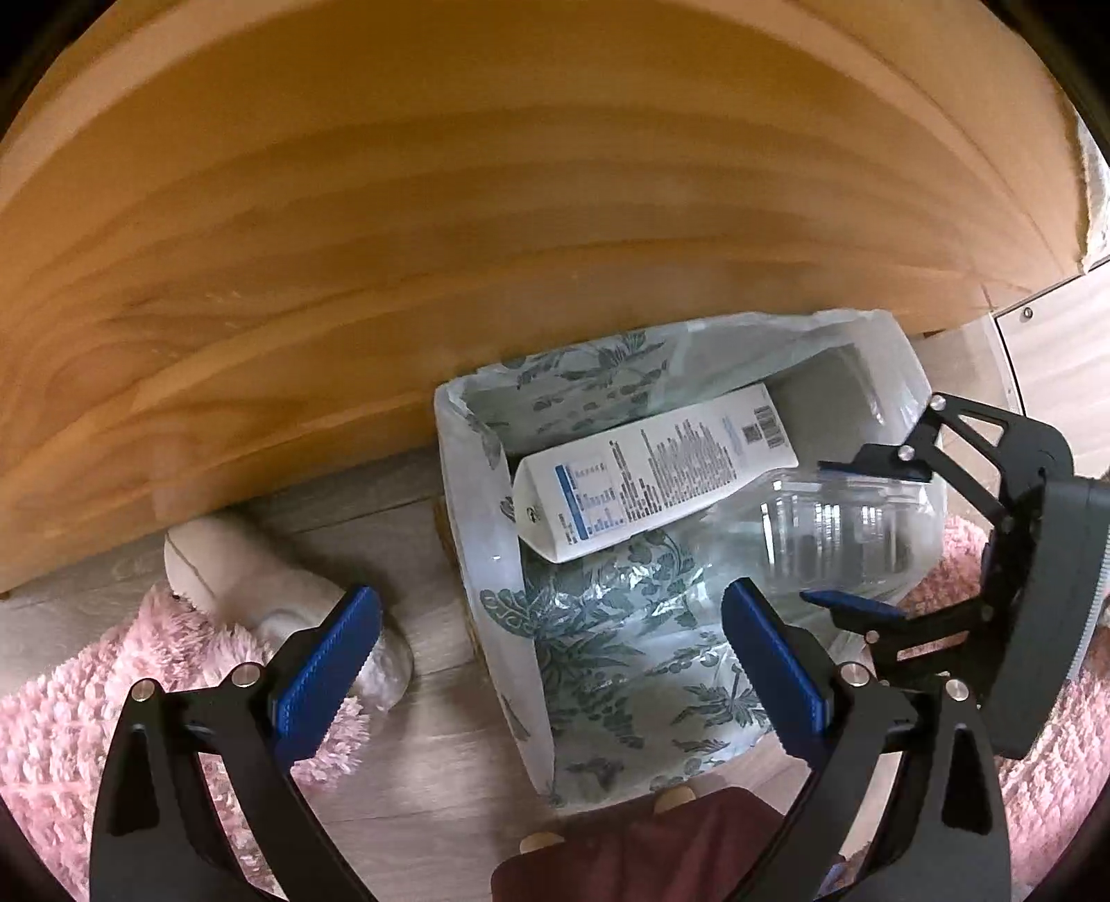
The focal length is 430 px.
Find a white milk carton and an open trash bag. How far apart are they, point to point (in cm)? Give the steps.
White milk carton: at (646, 479), depth ~ 26.7 cm
Open trash bag: at (486, 556), depth ~ 15.4 cm
Gap in the image plane ~ 8.8 cm
Depth gap = 26.7 - 15.4 = 11.3 cm
Total distance = sqrt(gap in the image plane**2 + depth gap**2) = sqrt(8.8**2 + 11.3**2) = 14.3 cm
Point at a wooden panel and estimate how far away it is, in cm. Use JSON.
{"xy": [417, 209], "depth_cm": 6.5}
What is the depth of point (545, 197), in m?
0.073
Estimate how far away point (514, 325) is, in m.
0.129
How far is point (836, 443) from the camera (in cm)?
24.9
